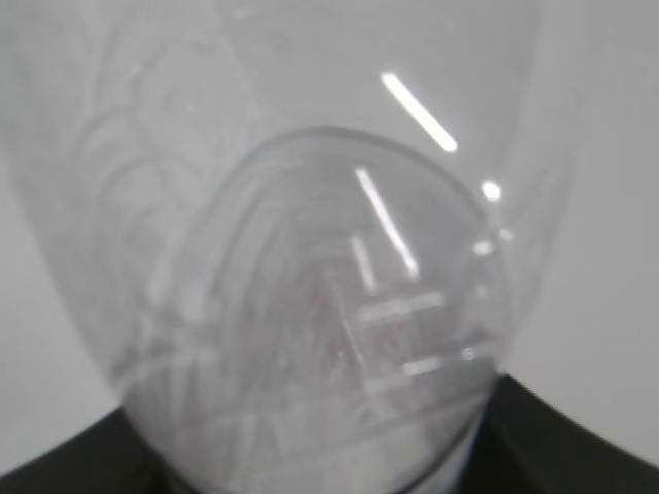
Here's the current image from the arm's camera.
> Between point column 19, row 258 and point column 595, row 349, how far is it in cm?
35.7cm
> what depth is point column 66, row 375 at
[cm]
31.0cm
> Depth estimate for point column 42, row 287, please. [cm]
30.5cm
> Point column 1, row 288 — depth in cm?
27.8cm
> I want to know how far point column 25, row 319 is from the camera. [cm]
28.9cm
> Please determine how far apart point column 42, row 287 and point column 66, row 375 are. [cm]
5.5cm
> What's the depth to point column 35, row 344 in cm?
29.3cm
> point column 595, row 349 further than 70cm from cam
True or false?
False
